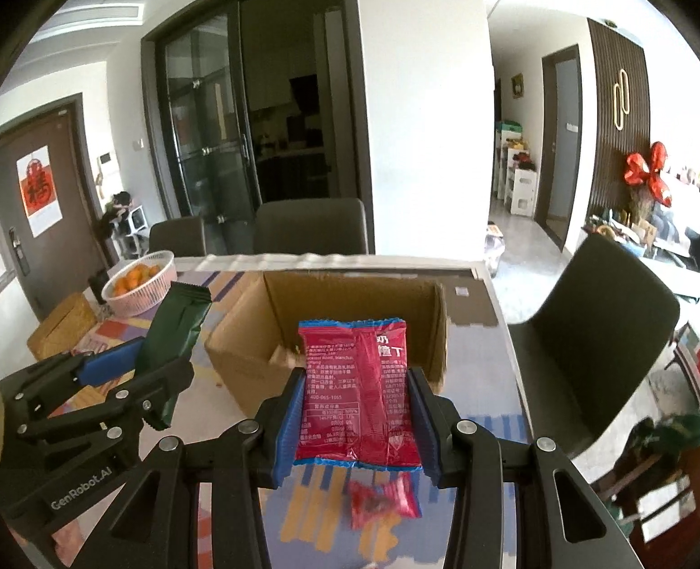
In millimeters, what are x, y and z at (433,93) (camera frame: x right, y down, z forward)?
(367, -870, 1006)

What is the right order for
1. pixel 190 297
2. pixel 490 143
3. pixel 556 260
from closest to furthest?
1. pixel 190 297
2. pixel 490 143
3. pixel 556 260

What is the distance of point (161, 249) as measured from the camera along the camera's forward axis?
0.91m

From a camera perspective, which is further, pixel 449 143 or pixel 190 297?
pixel 449 143

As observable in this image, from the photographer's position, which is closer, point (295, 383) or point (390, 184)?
point (295, 383)

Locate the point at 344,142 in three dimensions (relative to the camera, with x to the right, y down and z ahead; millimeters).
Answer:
(-32, -778, 1388)

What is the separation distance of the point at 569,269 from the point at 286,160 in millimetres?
3382

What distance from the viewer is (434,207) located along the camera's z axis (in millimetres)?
1311

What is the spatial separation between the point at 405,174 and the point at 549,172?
2.55 m

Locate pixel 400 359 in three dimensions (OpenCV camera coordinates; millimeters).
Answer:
(21, 31, 111)

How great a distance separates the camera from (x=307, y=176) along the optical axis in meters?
3.30

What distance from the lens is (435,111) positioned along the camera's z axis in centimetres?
105.2

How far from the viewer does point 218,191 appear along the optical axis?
5.528 ft

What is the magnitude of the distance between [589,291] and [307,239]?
2.606 ft

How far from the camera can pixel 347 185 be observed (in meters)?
1.54

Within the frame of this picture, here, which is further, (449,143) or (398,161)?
(398,161)

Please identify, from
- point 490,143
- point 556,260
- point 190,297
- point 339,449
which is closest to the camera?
point 339,449

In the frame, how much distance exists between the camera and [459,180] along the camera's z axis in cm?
120.6

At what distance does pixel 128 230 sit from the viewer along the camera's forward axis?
1658mm

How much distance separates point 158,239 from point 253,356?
90.0cm

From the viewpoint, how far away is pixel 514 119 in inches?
117.64

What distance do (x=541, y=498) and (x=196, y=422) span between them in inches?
16.56

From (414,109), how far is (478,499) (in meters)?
1.36
